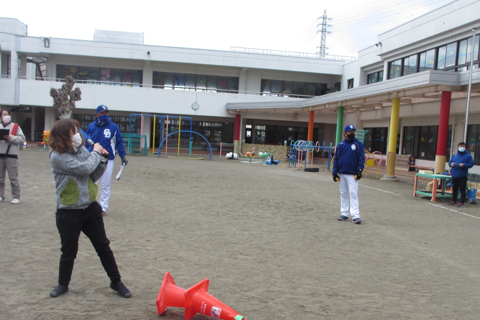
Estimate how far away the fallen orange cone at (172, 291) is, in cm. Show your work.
Edges: (165, 273), (163, 313)
Physical span ≈ 36.5 cm
Span in the image = √((165 − 163)² + (313 − 273)²) = 40 px
Focal length ≈ 490 px
Depth = focal length × physical span ÷ span in the image = 490 × 36.5 ÷ 40 = 447.1 cm
